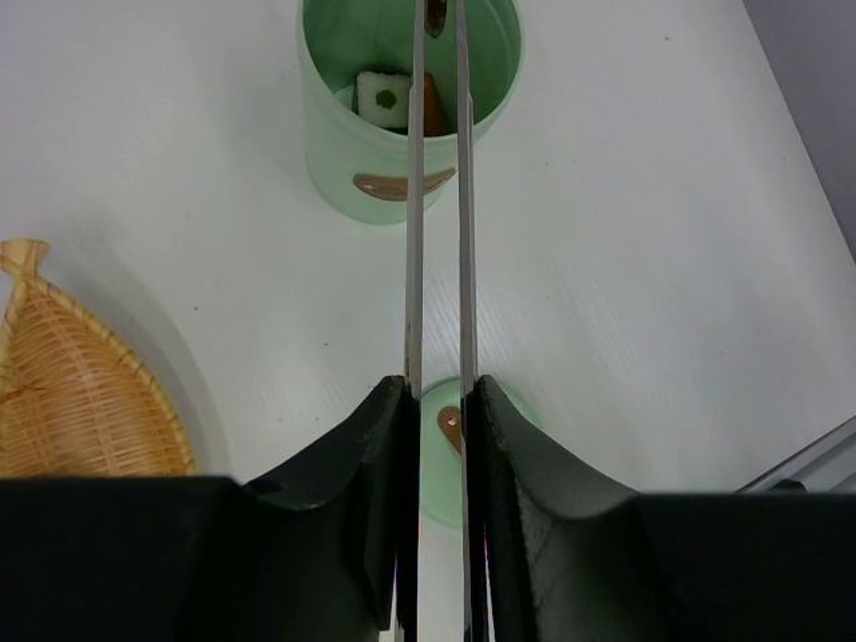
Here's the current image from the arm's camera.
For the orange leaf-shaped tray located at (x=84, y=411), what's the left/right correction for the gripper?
left 22.2 centimetres
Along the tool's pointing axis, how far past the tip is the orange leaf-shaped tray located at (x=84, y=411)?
8.3 centimetres
